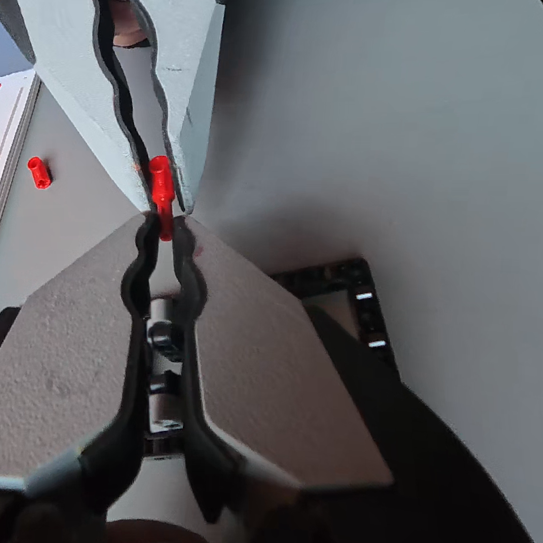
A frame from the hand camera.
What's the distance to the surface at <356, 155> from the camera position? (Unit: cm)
19.3
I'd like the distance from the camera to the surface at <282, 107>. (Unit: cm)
20.9
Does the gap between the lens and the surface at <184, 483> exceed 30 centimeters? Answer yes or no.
No.
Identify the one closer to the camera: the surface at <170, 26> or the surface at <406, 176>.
surface at <170, 26>
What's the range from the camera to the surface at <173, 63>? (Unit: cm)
14.1
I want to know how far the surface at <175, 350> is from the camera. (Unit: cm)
16.2
